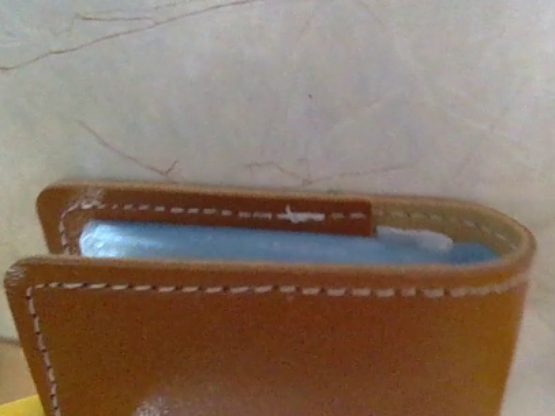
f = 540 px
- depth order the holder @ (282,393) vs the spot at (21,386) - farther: the spot at (21,386)
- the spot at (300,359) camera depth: 0.073 meters
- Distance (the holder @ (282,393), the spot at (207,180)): 0.037 meters
